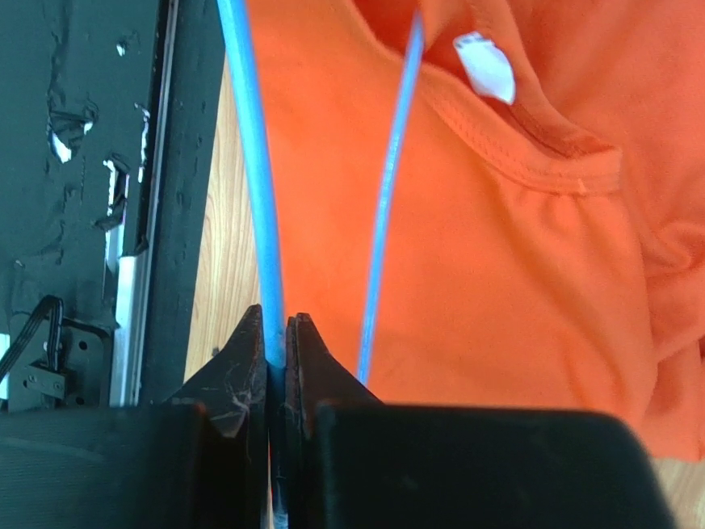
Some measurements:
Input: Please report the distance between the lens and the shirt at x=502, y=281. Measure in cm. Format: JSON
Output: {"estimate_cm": 22.6}
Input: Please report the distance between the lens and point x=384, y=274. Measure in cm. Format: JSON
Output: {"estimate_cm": 24.0}
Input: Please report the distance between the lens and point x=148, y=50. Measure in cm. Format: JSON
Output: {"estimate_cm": 26.8}
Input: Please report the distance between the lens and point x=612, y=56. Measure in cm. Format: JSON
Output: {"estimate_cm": 22.8}
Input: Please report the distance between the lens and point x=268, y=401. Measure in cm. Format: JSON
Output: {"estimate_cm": 9.4}
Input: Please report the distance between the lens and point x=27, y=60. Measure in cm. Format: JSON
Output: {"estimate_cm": 27.4}
